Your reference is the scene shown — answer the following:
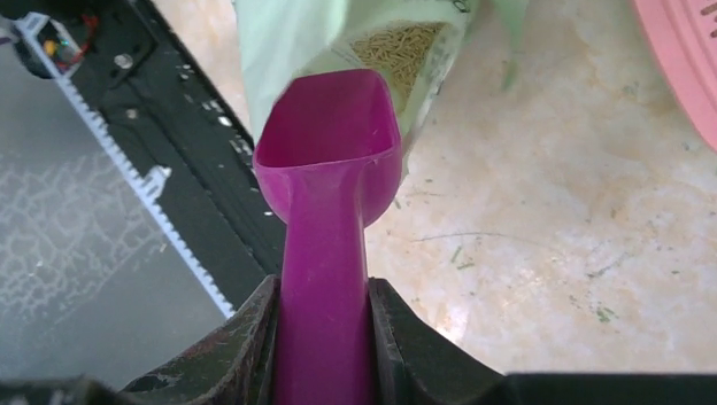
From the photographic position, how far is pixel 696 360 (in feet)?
1.27

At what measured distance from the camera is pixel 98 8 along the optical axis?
18.73 inches

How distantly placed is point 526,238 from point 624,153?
0.10 m

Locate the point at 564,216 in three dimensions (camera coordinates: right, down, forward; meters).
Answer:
(0.163, 0.011, 0.398)

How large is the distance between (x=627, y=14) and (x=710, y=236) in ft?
0.58

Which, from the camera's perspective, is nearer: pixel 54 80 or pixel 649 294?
pixel 649 294

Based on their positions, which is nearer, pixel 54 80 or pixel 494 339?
pixel 494 339

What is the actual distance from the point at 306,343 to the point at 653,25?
28.5 centimetres

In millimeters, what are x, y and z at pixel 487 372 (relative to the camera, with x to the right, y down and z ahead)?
(21, 27, 79)

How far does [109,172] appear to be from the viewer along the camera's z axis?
500 millimetres

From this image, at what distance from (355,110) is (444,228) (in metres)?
0.24

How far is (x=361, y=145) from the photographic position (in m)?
0.19

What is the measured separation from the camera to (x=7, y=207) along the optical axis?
0.54 meters

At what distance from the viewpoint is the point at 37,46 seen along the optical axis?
19.89 inches

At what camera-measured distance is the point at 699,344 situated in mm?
385

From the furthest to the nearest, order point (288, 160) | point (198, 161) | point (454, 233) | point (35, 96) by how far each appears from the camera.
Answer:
point (35, 96) > point (198, 161) > point (454, 233) > point (288, 160)

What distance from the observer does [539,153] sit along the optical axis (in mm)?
397

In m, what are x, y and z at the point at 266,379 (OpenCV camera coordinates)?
(-0.017, 0.032, 0.090)

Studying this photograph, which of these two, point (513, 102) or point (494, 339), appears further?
point (494, 339)

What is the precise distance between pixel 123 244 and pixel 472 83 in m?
0.38

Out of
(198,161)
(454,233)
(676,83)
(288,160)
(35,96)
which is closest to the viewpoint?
(288,160)

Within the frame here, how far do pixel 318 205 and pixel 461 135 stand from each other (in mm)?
286

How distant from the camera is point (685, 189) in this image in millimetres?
373
